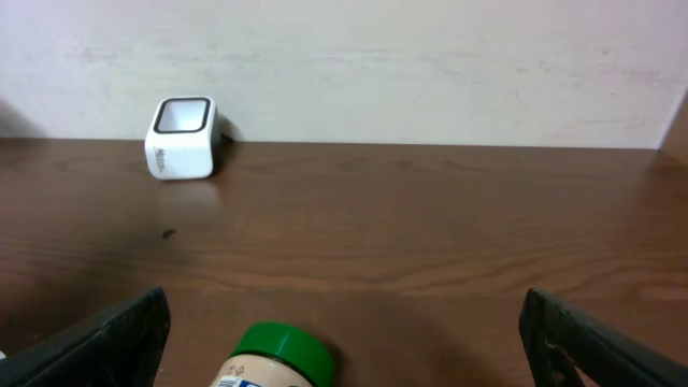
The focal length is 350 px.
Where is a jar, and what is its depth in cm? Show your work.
Position in the image: (281, 358)
Edge pixels: (231, 354), (330, 354)
Apparent size = 330 - 231 = 99 px
Physical size: about 6.0 cm
Depth = focal length * physical size / apparent size = 350 * 6.0 / 99 = 21.2 cm
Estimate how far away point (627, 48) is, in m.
0.529
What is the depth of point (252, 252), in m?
0.369
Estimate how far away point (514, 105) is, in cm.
57.8
